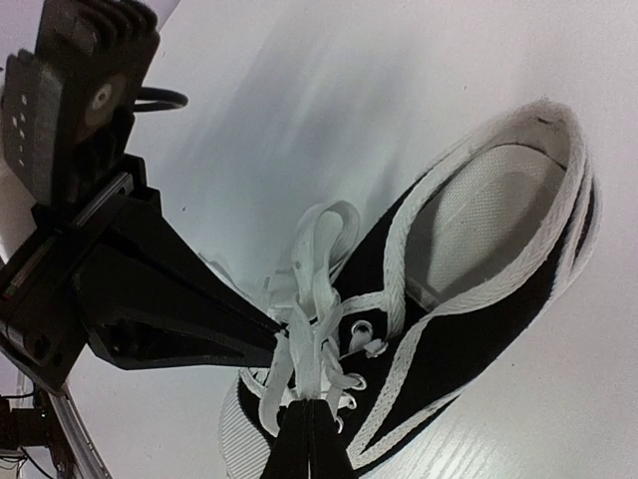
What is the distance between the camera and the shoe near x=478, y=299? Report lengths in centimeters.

9.1 centimetres

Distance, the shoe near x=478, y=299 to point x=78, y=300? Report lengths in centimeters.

12.6 centimetres

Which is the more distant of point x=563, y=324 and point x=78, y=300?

point x=563, y=324

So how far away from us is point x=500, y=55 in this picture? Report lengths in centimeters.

17.2 centimetres

